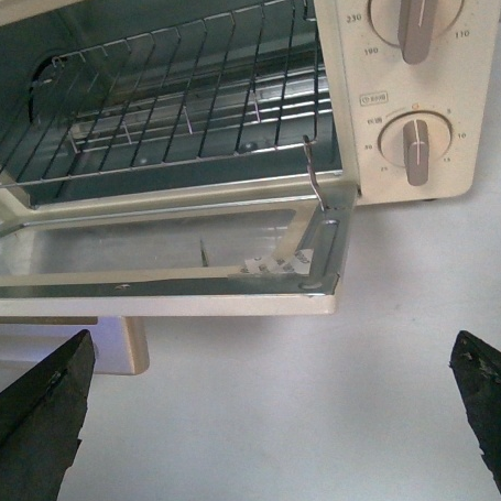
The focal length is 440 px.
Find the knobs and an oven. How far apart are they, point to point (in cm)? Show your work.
Knobs: at (414, 12), depth: about 16.8 cm
Oven: at (336, 40), depth: about 19.6 cm
Gap in the image plane: about 2.3 cm
Depth gap = 19.6 - 16.8 = 2.8 cm
Distance = sqrt(gap in the image plane^2 + depth gap^2) = sqrt(2.3^2 + 2.8^2) = 3.6 cm
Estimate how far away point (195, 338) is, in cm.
29.4
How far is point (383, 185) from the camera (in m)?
0.262
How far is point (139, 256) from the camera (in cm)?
35.2
